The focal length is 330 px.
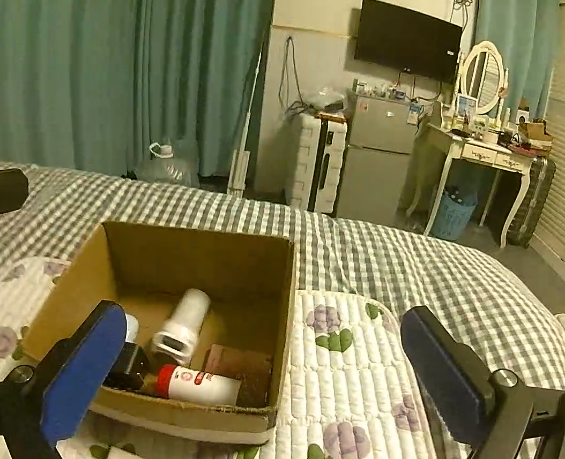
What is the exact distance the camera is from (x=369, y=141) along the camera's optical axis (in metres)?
1.795

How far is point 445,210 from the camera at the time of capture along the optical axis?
191.9 cm

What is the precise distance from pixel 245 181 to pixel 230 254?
6.622 ft

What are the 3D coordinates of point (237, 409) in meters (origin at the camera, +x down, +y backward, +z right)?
(0.120, -0.195, -0.028)

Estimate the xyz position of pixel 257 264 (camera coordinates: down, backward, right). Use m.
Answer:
(0.038, -0.356, -0.027)

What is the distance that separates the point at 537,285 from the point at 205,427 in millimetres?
2216

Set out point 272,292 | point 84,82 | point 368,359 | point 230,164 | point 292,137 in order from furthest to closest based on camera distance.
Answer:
point 230,164 → point 292,137 → point 84,82 → point 272,292 → point 368,359

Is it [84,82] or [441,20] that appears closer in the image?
[84,82]

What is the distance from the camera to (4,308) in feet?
0.980

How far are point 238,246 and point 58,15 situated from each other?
1.488 metres

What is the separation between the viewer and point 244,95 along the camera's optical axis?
2.084 meters

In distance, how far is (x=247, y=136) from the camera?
7.182 feet

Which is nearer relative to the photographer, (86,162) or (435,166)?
(86,162)

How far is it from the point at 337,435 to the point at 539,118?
2.776 metres

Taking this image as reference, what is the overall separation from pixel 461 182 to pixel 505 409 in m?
2.410

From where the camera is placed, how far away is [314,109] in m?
1.844

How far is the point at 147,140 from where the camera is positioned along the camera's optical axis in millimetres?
2176

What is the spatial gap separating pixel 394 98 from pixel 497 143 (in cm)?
80.8

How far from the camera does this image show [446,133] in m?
1.760

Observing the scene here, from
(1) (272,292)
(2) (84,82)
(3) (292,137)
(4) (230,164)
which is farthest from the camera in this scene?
(4) (230,164)

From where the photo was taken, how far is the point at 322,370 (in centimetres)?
33.1

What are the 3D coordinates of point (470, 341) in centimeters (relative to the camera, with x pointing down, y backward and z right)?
(13.9, -34.2, 23.1)

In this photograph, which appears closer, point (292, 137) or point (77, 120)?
point (77, 120)
